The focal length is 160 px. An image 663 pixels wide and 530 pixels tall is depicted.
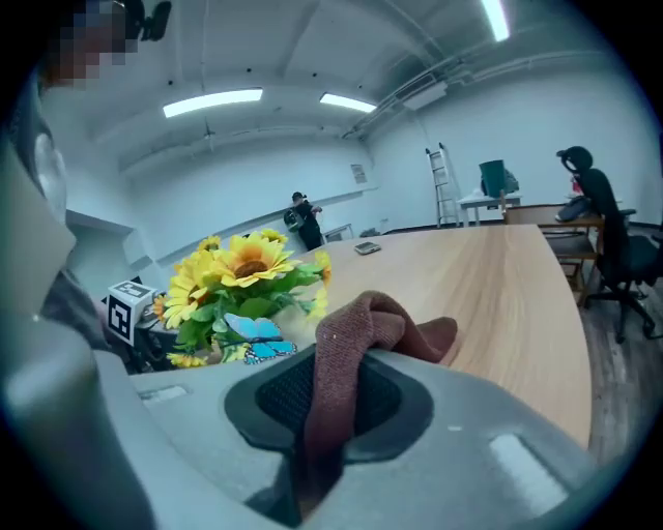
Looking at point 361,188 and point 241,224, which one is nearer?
point 241,224

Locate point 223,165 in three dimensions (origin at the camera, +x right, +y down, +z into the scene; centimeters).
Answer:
(-210.9, -190.7, 228.9)

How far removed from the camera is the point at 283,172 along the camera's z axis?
2.93 meters

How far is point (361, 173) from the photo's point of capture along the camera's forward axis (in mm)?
4016

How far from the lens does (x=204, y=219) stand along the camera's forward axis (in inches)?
88.78

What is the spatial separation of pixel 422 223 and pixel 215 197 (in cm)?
474.2

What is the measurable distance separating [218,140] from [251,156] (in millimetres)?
724

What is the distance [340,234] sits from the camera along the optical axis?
3795 millimetres

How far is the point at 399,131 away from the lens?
10.260 feet

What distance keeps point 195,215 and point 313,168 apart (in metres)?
2.66

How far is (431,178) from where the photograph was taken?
3.11 meters

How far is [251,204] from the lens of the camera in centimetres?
267.6

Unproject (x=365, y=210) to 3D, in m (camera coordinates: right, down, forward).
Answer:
(0.862, -1.541, 4.205)

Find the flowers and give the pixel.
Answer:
[243, 272]

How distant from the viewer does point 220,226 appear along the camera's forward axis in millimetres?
2418

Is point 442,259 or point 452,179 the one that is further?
point 452,179

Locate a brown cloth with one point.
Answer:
[352, 357]

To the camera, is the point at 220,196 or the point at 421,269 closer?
the point at 421,269

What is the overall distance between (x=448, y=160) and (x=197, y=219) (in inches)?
204.22
